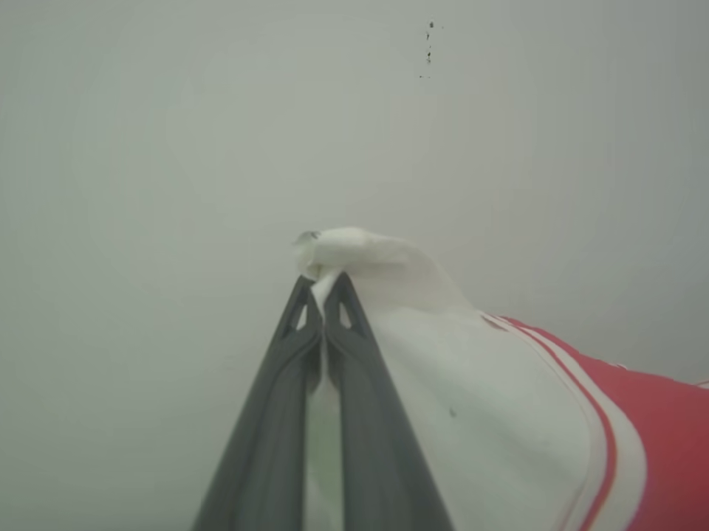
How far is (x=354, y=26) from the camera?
41.5cm

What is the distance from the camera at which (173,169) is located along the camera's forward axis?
0.418 meters

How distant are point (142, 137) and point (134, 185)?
57mm

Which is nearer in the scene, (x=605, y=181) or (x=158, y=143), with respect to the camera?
(x=158, y=143)

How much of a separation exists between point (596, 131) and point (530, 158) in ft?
0.327

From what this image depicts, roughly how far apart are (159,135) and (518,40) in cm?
45.2

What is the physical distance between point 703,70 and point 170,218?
0.749m

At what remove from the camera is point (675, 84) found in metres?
0.486

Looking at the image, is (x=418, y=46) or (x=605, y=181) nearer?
(x=418, y=46)

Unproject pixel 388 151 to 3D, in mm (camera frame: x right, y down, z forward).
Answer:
(43, -147, 462)

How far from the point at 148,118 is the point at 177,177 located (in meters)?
0.073

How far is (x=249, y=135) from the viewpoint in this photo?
0.424 metres

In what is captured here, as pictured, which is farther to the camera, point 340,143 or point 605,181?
point 605,181

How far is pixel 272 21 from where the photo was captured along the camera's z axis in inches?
15.65

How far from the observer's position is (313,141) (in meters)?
0.441

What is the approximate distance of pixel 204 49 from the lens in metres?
0.393

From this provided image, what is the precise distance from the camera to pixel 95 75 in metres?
0.380

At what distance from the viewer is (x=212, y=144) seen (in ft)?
1.376

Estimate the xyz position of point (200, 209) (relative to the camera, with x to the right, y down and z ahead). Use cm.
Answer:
(-19.1, -7.1, 43.9)

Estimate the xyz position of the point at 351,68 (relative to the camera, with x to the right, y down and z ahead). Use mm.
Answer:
(-4, -237, 425)

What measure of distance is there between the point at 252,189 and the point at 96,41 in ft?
0.763
